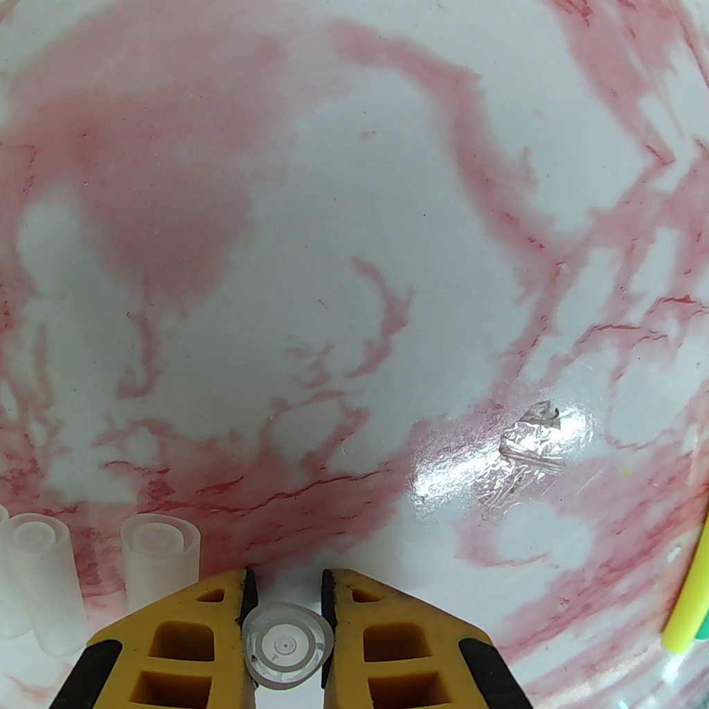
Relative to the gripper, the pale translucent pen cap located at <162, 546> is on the left.
